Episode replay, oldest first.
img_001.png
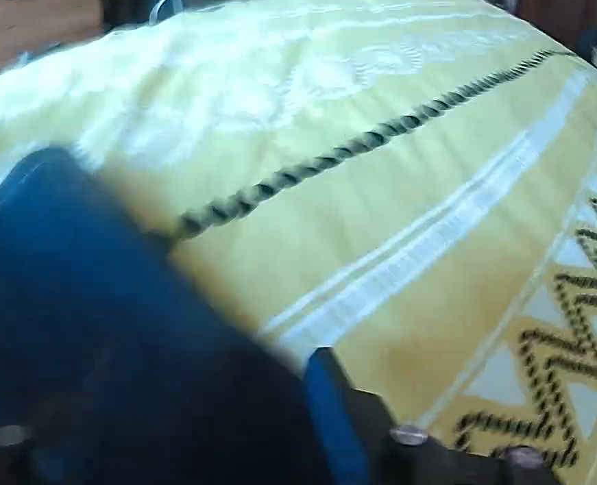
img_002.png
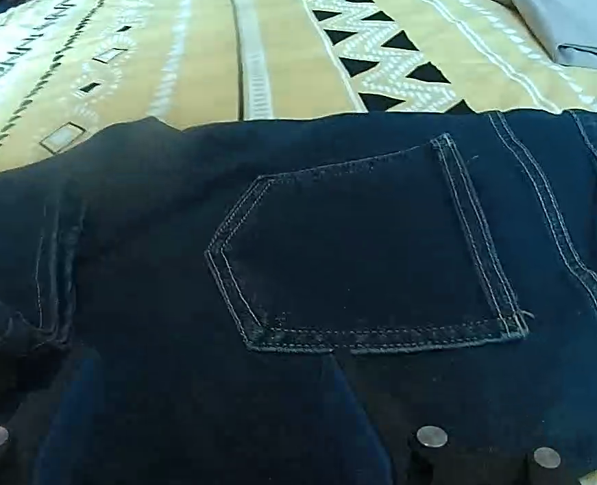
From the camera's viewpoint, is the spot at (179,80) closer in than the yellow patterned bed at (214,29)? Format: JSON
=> {"estimate": true}
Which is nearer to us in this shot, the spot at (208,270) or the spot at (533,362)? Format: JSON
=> {"estimate": "spot at (533,362)"}
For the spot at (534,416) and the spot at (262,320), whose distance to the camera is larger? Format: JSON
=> {"estimate": "spot at (262,320)"}
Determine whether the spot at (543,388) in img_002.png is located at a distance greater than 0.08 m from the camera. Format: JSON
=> {"estimate": true}
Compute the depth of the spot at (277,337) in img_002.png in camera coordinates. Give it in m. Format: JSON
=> {"estimate_m": 0.171}
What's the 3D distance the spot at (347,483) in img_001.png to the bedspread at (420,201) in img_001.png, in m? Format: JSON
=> {"estimate_m": 0.197}
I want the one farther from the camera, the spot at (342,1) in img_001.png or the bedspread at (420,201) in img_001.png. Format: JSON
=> {"estimate": "spot at (342,1) in img_001.png"}
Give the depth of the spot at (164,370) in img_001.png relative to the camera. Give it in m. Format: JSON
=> {"estimate_m": 0.134}
